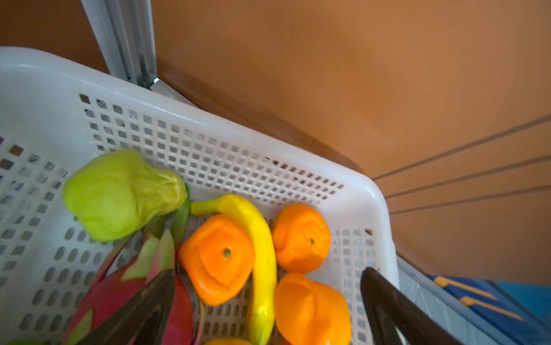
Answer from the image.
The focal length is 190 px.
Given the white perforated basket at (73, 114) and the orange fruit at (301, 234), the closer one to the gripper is the orange fruit.
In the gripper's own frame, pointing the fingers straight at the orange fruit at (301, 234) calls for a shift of 3.9 cm right and 7.0 cm down.
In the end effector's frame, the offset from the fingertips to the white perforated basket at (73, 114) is 16.1 cm left, 5.4 cm up and 10.4 cm forward.
